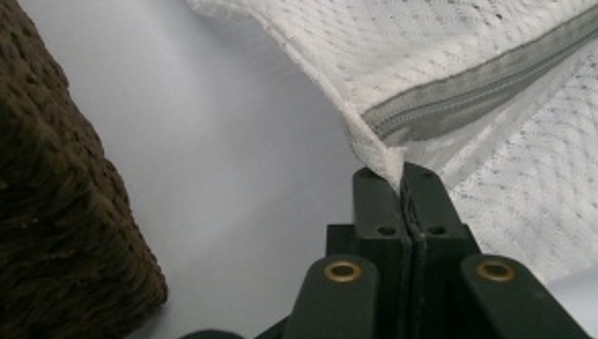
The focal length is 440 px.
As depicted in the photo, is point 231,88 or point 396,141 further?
point 231,88

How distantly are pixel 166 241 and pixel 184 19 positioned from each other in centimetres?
10.2

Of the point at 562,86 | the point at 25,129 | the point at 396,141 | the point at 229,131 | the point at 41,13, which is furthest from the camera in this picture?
the point at 41,13

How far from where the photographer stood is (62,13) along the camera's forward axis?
19.3 centimetres

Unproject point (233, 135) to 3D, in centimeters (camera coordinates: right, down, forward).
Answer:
(-2.2, -1.2, 15.7)

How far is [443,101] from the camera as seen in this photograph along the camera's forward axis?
4.21 inches

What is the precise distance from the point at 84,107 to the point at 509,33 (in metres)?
0.142

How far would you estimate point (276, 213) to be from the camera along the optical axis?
0.141 meters

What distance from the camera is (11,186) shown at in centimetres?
6.7

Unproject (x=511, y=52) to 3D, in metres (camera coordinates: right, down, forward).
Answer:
(0.058, -0.032, 0.115)

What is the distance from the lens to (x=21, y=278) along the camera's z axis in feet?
0.271

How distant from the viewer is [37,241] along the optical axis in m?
0.077

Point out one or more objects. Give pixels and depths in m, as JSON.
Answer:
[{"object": "zipper", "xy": [505, 74], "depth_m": 0.117}]

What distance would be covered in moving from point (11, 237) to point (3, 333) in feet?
0.087

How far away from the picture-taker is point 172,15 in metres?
0.193

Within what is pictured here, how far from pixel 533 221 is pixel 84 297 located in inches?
4.37

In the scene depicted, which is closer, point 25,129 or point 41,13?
point 25,129

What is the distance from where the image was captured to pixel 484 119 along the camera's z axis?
0.120 m
